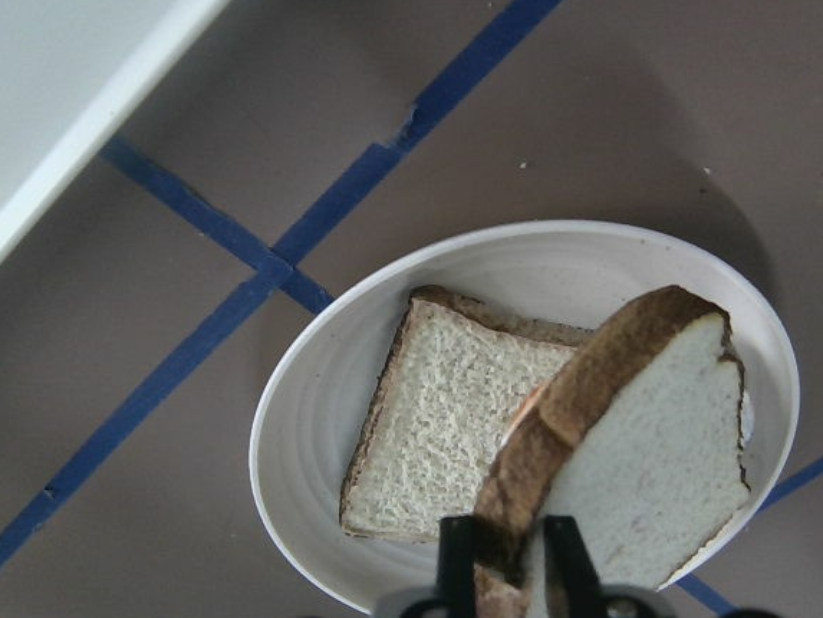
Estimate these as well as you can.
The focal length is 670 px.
In the gripper frame, what is the left/right and up/down move toward the plate located at 306,446? No need to be exact. left 67 mm, up 1 mm
is the gripper right of the bread located at 642,446
Return a boolean. false
How far forward must the end effector still travel before its fingertips come level with the bread located at 642,446? No need to be exact. 10 mm
To aim straight at the bread located at 642,446, how far up or down in the gripper's own frame should the gripper travel? No need to be exact. up 24 mm
How far ahead of your fingertips is the plate located at 306,446, counting only the way the gripper faces? No need to be exact. 82 mm
